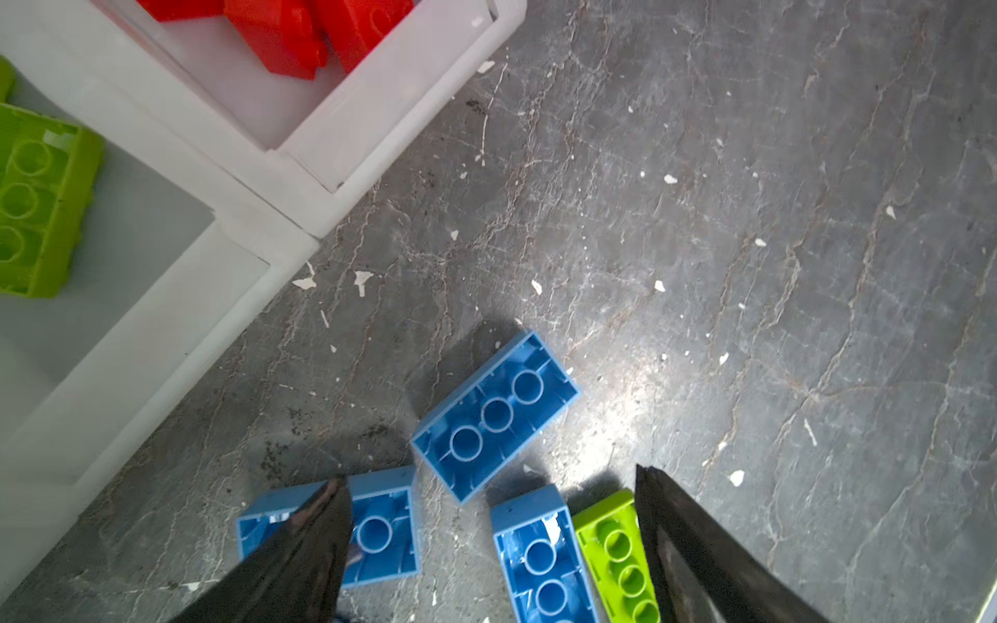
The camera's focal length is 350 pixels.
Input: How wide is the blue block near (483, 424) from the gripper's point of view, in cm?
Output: Maybe 3cm.
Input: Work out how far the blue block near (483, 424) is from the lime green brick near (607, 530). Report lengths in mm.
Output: Somewhere around 75mm.
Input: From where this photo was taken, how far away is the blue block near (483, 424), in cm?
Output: Maybe 14cm.
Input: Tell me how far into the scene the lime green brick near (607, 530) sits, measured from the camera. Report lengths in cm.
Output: I'd say 16cm.
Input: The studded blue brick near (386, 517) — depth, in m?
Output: I'd estimate 0.14m.
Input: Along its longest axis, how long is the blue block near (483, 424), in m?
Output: Around 0.06m long.
